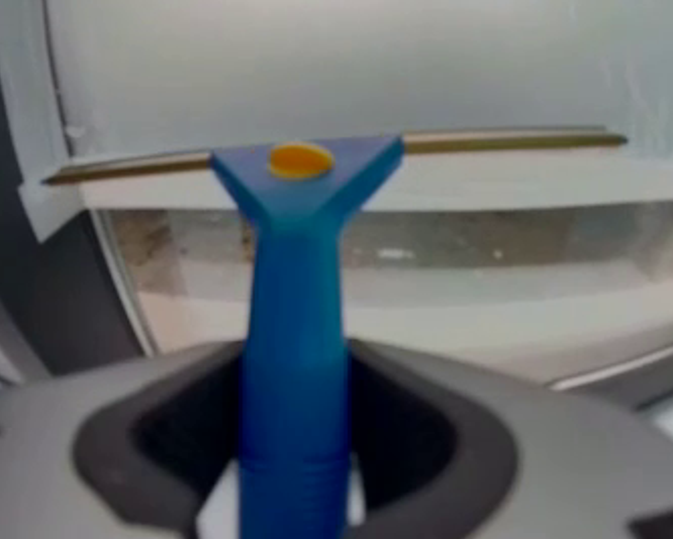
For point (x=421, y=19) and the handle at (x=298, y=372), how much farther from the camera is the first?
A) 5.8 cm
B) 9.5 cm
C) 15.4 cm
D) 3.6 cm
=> A) 5.8 cm
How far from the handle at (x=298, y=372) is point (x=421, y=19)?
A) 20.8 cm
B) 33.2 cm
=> A) 20.8 cm
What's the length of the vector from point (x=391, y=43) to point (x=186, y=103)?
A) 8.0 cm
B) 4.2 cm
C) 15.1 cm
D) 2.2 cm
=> C) 15.1 cm
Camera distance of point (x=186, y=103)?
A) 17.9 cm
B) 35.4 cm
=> A) 17.9 cm
